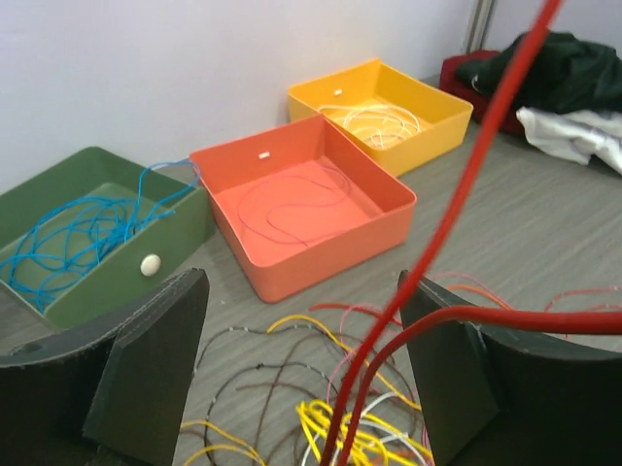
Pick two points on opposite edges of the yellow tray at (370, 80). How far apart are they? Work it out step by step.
Actual span ≈ 23.1 cm
Opposite edges: (310, 80), (451, 148)
Apparent span = √((451 - 310)² + (148 - 80)²) = 157 px
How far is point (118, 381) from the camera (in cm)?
7.7
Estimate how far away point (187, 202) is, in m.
0.384
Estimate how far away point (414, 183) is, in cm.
49.7
